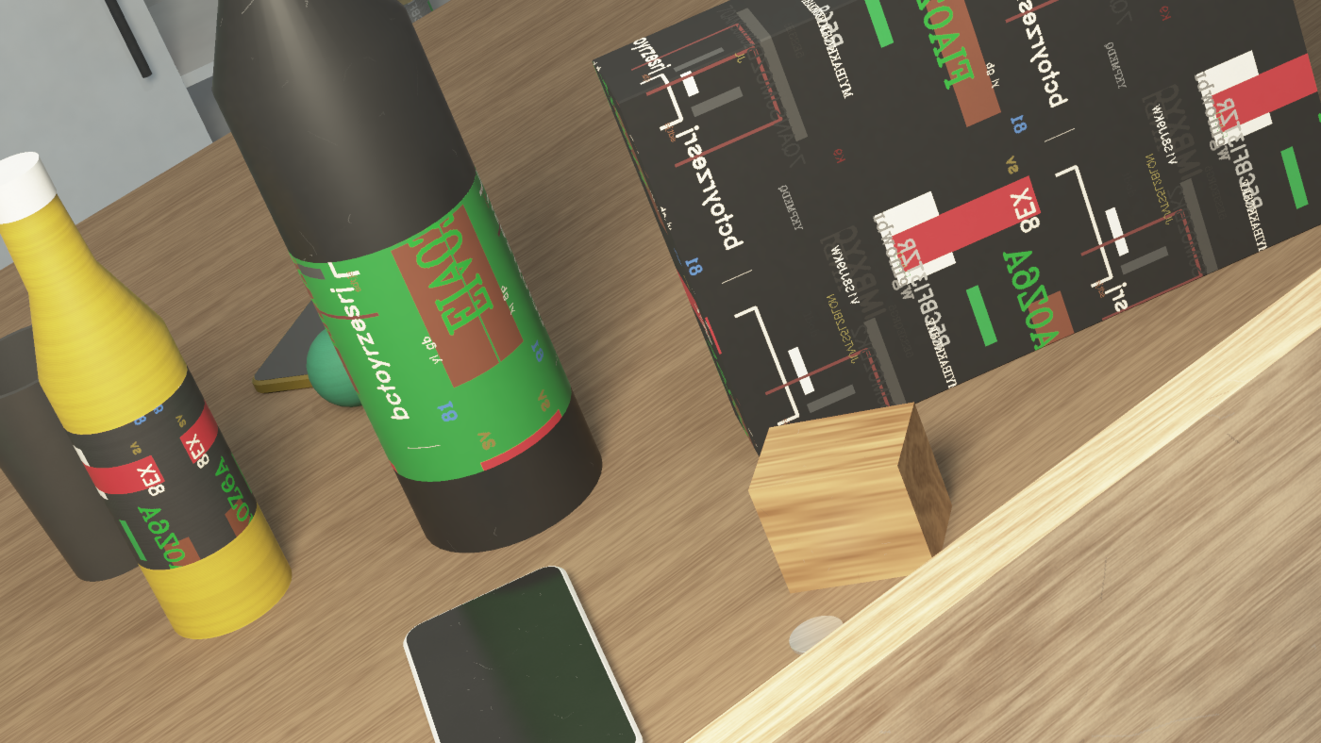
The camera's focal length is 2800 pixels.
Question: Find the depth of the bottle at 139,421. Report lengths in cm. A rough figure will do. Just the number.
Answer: 121

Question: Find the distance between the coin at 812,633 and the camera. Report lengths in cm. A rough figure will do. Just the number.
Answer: 110

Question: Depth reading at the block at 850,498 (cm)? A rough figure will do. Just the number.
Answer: 110

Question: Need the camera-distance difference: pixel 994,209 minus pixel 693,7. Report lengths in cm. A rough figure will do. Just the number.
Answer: -51

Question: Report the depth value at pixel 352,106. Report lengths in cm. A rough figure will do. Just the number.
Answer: 114

